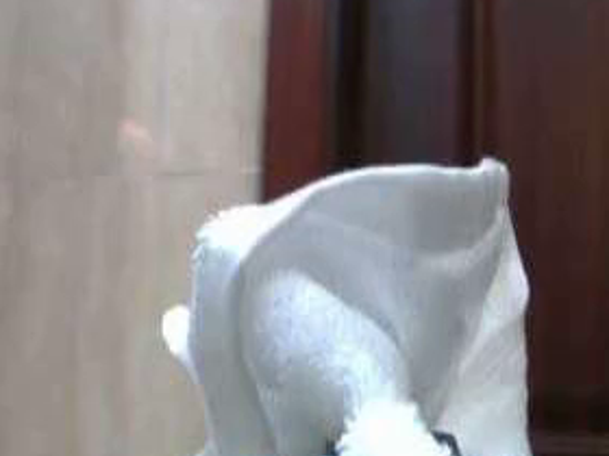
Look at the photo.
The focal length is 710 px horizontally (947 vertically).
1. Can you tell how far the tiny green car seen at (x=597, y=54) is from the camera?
No tiny green car in view, so I can't say.
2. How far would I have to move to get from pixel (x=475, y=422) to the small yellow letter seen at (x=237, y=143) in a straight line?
I can't spot any small yellow letter.
